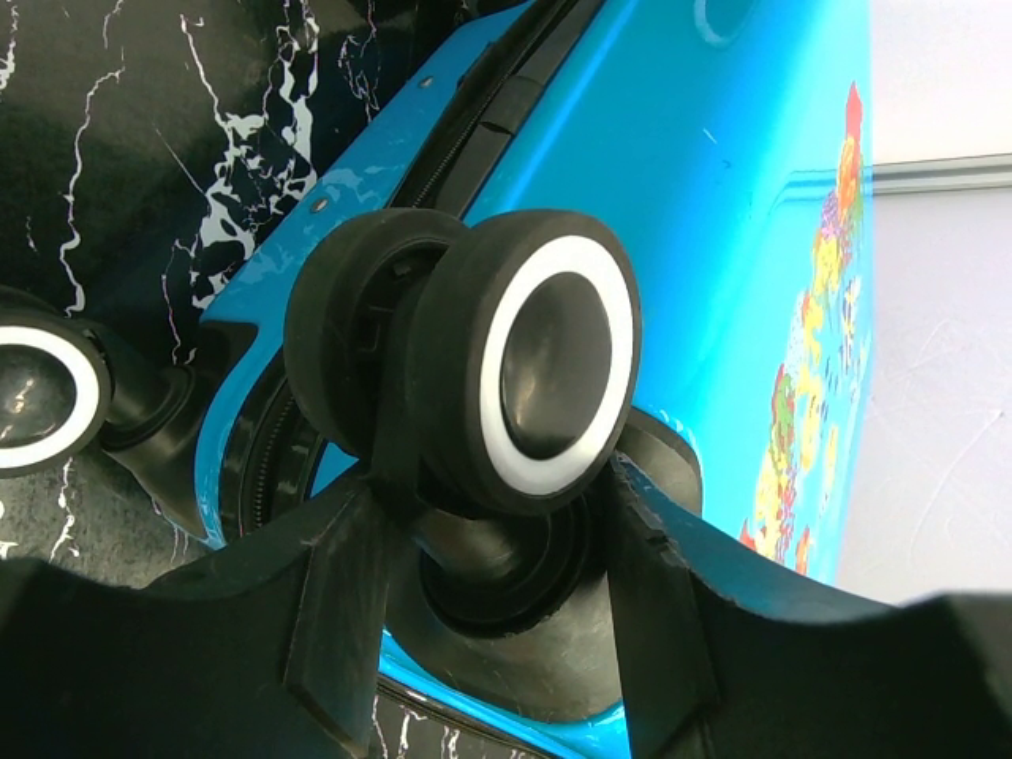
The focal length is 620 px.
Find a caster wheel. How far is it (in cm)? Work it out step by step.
Position in the image: (54, 372)
Opposite edges: (56, 317), (56, 462)
Span in the image = 462 - 317 = 145 px
Physical span ≈ 4.8 cm
Depth = focal length * physical span / span in the image = 620 * 4.8 / 145 = 20.5 cm
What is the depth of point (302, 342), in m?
0.11
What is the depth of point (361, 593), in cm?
9.6
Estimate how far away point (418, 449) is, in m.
0.10
